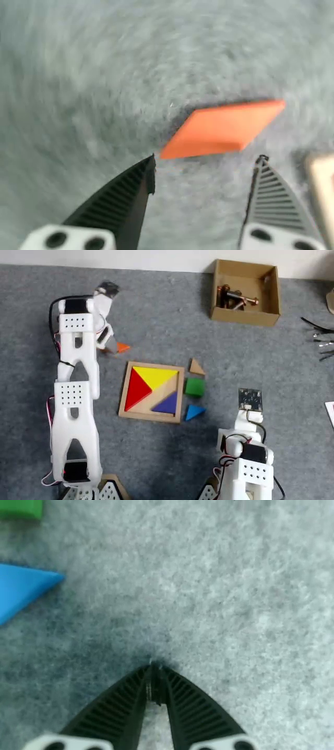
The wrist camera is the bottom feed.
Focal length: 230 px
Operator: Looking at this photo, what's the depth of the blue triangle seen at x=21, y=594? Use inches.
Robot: 4.2 in
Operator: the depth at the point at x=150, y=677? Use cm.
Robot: 10.9 cm
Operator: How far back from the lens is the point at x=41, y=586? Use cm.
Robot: 10.8 cm
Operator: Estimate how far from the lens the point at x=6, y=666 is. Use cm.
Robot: 11.6 cm
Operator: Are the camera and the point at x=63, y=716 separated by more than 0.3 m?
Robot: no
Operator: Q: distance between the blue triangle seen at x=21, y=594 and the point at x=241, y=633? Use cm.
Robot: 10.4 cm
